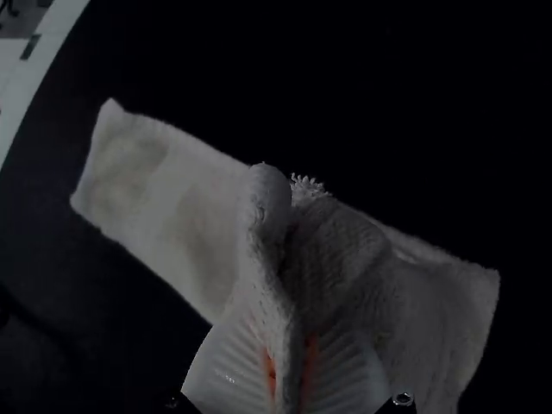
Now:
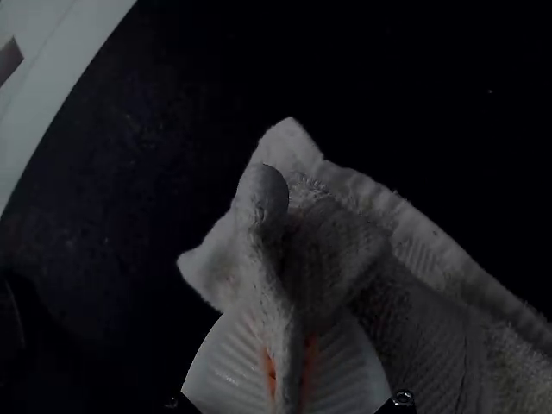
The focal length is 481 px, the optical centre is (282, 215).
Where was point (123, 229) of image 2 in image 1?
[51, 214]
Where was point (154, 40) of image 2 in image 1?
[61, 92]
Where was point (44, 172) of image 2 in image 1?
[1, 201]
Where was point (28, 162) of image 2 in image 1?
out of view
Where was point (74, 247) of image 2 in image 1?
[24, 239]
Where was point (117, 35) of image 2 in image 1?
[39, 96]
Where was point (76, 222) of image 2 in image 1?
[23, 223]
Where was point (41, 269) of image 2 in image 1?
[4, 264]
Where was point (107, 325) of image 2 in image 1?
[46, 279]
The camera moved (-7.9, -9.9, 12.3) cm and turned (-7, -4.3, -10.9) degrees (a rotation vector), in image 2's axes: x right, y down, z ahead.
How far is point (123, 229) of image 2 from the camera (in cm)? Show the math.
Same point in image 1: (51, 214)
Lens distortion: too large to triangulate
Depth ≈ 29.4 cm
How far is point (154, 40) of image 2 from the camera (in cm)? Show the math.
Same point in image 1: (61, 92)
Lens distortion: too large to triangulate
Depth ≈ 33.9 cm
